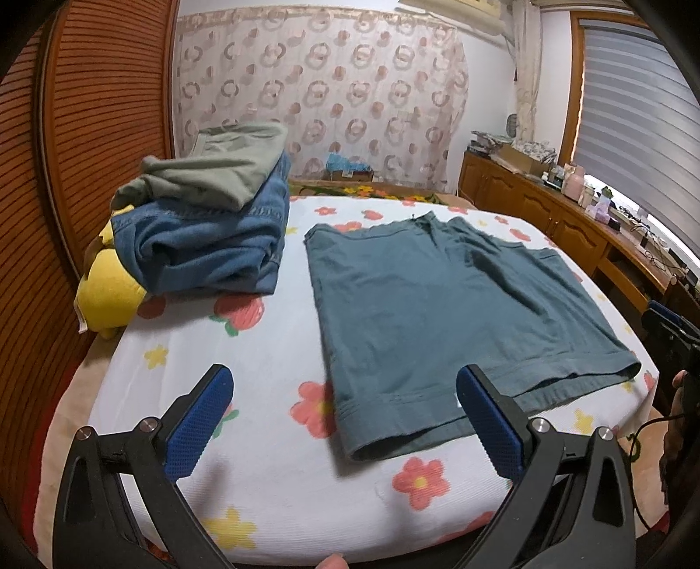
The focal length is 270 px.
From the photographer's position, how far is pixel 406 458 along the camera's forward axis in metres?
0.14

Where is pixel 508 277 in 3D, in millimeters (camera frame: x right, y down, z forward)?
(195, -21, 277)

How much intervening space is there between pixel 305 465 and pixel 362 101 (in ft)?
6.99

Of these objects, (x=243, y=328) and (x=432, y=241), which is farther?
(x=432, y=241)

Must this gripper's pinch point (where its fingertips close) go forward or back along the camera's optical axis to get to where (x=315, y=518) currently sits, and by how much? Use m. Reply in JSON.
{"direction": "back", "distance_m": 0.022}

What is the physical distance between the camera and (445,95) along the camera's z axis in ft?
5.16

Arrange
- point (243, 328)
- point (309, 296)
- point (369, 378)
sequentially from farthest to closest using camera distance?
point (309, 296) > point (243, 328) > point (369, 378)

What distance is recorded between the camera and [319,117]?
1665 millimetres

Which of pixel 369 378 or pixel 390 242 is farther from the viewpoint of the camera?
pixel 390 242

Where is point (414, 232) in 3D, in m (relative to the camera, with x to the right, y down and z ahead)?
(0.097, -0.086, 0.354)

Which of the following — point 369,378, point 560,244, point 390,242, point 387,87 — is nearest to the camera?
point 369,378

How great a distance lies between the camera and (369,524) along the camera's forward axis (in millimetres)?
107

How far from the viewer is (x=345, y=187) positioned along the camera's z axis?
4.352 feet

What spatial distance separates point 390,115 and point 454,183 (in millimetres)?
815

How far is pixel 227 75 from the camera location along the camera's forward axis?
132.3 cm

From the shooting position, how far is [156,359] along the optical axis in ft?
0.57

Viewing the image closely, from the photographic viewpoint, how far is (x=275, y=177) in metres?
0.27

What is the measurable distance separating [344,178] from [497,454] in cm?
190.2

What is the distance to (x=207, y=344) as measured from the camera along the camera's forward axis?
0.633ft

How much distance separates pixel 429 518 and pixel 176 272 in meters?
0.24

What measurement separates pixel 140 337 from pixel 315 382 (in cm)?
16.0

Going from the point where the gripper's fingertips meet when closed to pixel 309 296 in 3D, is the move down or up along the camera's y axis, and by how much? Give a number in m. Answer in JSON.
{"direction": "up", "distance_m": 0.034}

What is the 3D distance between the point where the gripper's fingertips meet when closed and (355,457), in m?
0.06

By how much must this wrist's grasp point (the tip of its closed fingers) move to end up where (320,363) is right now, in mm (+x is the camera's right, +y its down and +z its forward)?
(-16, 15, 62)

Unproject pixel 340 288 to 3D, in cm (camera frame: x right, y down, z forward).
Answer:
(-0.3, -0.6, 24.8)

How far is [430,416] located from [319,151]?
205.9 centimetres
